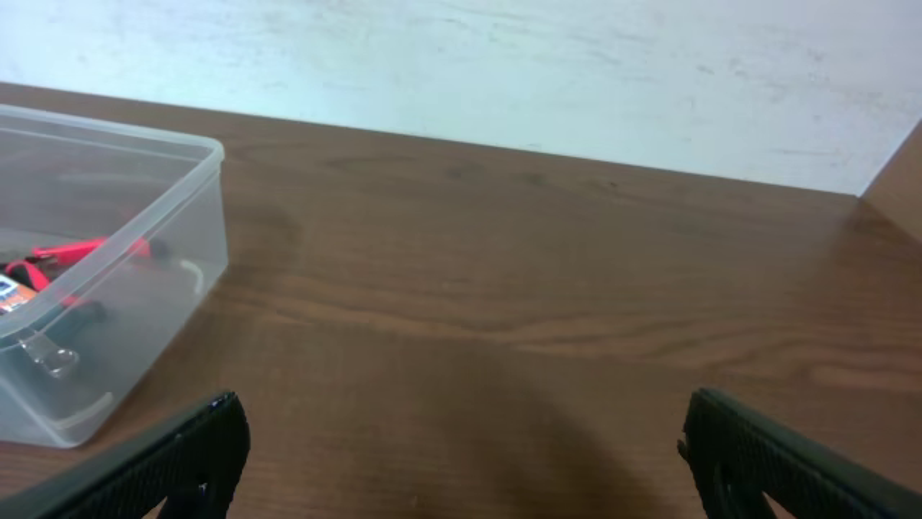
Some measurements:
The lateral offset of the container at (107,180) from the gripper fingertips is 25.5 centimeters to the left.
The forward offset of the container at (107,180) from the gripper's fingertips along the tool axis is 25.5 centimeters.
